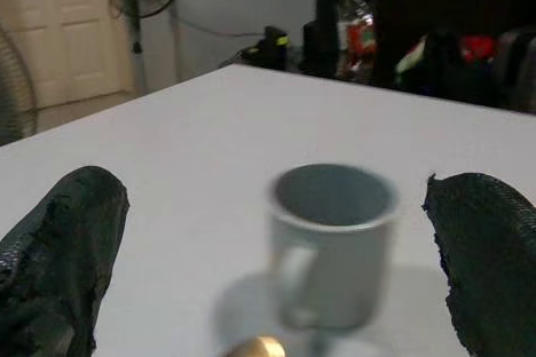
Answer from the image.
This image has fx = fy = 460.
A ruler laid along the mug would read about 10.8 centimetres.
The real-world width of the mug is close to 7.2 centimetres.
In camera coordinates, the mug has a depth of 26.2 centimetres.
